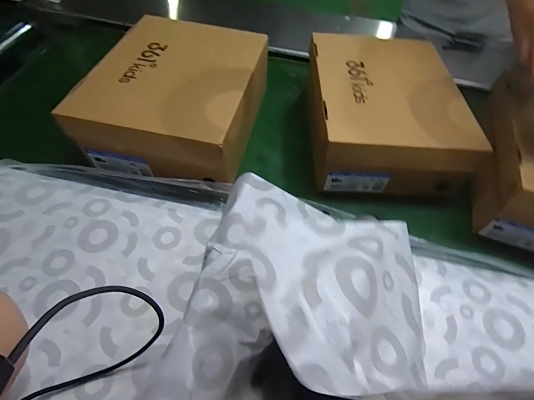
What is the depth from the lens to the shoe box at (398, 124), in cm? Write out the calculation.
Edges: (310, 142), (489, 142)
Physical size parallel to the image plane ≈ 32.4 cm
Size in the image = 489 - 310 = 179 px
Focal length ≈ 300 px
Depth = focal length × physical size / size in the image = 300 × 32.4 / 179 = 54.3 cm
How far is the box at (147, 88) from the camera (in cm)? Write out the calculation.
Edges: (51, 111), (258, 111)
Physical size parallel to the image plane ≈ 35.8 cm
Size in the image = 258 - 51 = 207 px
Depth = focal length × physical size / size in the image = 300 × 35.8 / 207 = 51.9 cm
